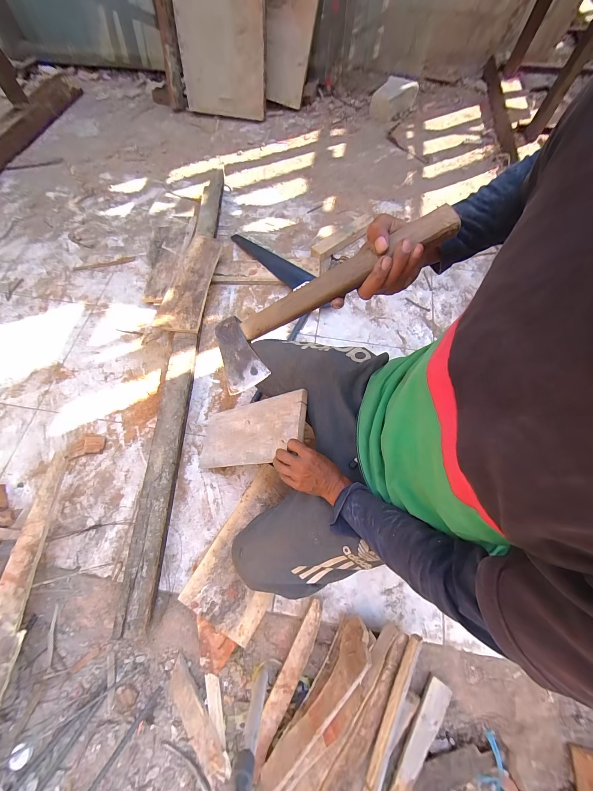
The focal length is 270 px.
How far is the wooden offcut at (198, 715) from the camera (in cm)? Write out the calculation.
Opposite edges: (172, 669), (223, 782)
Physical span ≈ 27.3 cm
Span in the image = √((223 − 172)² + (782 − 669)²) = 124 px
Depth = focal length × physical span ÷ span in the image = 270 × 27.3 ÷ 124 = 59.4 cm
